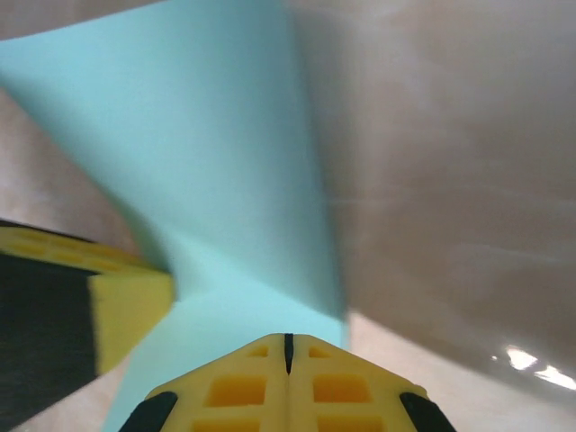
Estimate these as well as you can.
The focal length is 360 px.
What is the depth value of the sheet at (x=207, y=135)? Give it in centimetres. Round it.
12
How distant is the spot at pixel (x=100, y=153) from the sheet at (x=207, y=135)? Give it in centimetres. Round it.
6
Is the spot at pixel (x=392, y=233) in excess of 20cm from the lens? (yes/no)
No
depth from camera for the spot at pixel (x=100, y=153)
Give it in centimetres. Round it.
15
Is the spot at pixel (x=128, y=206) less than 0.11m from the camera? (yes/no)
No
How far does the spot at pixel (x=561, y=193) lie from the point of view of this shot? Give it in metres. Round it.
0.07
